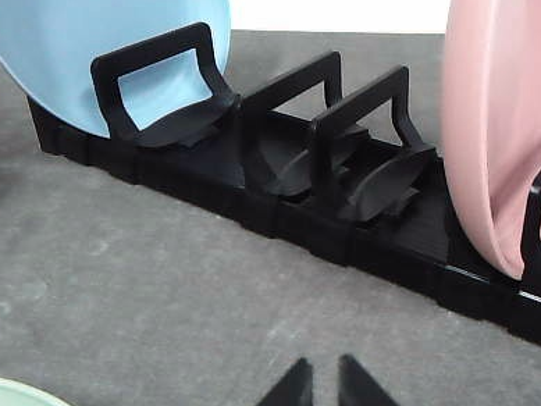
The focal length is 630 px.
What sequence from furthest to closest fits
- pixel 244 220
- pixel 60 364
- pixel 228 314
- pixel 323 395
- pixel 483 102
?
1. pixel 244 220
2. pixel 228 314
3. pixel 60 364
4. pixel 323 395
5. pixel 483 102

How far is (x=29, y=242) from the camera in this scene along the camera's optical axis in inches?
14.70

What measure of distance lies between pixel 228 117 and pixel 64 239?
16.3cm

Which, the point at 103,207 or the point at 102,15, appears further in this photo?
the point at 102,15

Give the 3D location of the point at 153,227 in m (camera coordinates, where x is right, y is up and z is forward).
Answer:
(-0.069, -0.015, 0.383)

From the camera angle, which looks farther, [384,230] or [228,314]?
[384,230]

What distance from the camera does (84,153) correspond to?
0.445 meters

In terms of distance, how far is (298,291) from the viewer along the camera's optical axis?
0.324 metres

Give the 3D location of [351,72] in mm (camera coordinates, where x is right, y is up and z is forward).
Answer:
(75, 121, 587)

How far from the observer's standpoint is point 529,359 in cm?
27.4

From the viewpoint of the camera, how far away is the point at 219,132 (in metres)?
0.471

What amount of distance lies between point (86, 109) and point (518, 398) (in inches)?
12.70

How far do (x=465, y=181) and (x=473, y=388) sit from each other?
0.091m

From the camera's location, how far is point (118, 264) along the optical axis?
35.2 centimetres

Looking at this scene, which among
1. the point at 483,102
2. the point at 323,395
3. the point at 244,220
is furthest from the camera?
the point at 244,220

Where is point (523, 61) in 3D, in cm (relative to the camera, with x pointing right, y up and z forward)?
(13.3, 7.5, 32.6)

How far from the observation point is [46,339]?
304mm

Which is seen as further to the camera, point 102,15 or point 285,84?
point 102,15

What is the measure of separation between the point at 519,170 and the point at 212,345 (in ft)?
0.608

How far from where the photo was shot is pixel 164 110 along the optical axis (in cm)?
47.1

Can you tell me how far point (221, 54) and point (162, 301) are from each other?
24.1cm

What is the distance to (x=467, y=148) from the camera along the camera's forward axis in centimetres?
23.9

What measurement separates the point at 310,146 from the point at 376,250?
6.4cm
